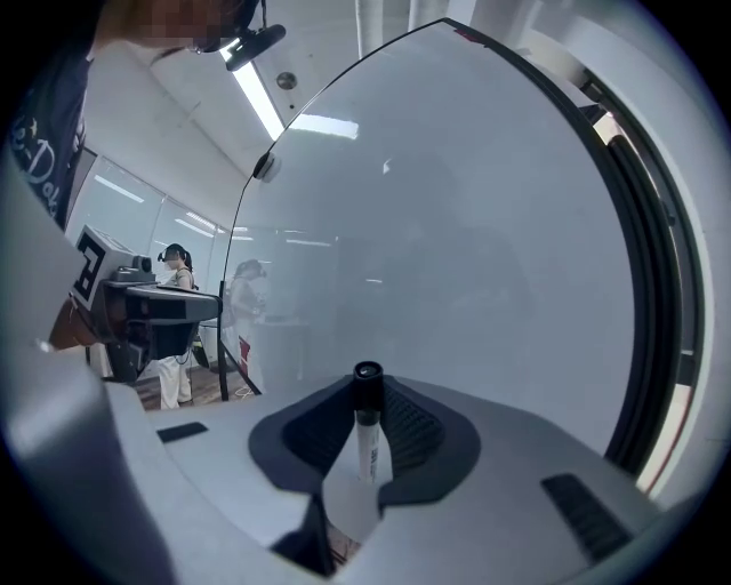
Query: For this photo, is pixel (290, 178) or the white marker at (368, 445) closer to the camera?
Result: The white marker at (368, 445)
Query: Which of the two, pixel (343, 305) or the whiteboard at (457, 230), is further from the camera?
Result: Pixel (343, 305)
Query: Tell me how far into the scene pixel (412, 209) sits, measured from the camera.
Result: Around 0.140 meters
Query: Please report the distance between the lens and pixel (322, 282).
Result: Around 0.207 meters
Query: How far apart are the whiteboard at (457, 230) and the white marker at (368, 445) in real space, point to point?
Result: Around 0.174 meters
Query: How much is the distance from pixel (439, 272) to pixel (322, 282)?
Result: Around 0.138 meters
Query: what is distance of pixel (420, 184) to the camera
Result: Around 0.136 meters
Query: How long would a straight line from pixel (412, 209) to pixel (343, 305) be?
Result: Around 0.116 meters
